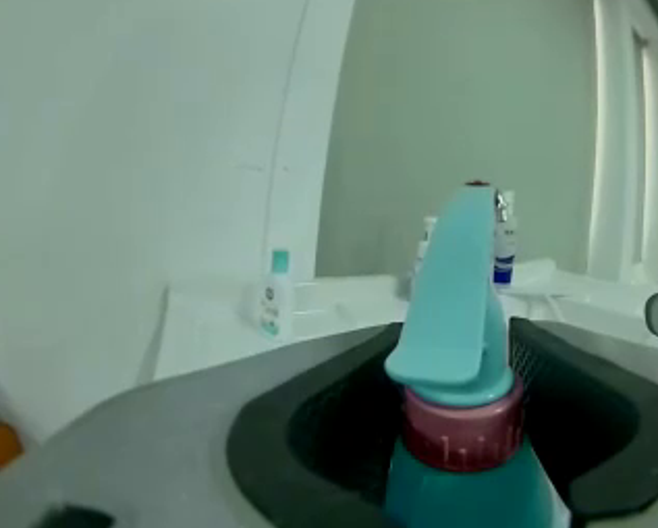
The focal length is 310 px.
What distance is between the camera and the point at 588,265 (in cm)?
134.4

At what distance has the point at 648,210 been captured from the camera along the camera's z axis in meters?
1.57

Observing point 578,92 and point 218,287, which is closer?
point 218,287

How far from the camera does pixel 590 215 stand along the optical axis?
1276 mm

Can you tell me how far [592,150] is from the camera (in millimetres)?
1181

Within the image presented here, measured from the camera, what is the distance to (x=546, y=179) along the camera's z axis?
1.07 m

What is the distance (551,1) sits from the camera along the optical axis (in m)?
0.86

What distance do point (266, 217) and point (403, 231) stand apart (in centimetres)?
43.8

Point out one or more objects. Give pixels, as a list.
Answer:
- bottle (472, 520)

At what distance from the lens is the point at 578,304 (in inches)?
23.51

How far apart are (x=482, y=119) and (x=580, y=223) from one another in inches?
35.18

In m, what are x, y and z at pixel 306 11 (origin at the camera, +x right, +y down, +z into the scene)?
(-0.078, -0.461, 0.488)

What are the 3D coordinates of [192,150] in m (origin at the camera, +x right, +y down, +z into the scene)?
(-0.232, -0.170, 0.508)

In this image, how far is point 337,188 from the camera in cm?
78.4

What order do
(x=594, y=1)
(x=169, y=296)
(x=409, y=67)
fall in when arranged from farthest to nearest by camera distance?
1. (x=594, y=1)
2. (x=409, y=67)
3. (x=169, y=296)

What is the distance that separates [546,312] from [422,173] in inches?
20.08

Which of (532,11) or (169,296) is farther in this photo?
(532,11)

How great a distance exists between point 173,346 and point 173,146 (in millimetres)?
296
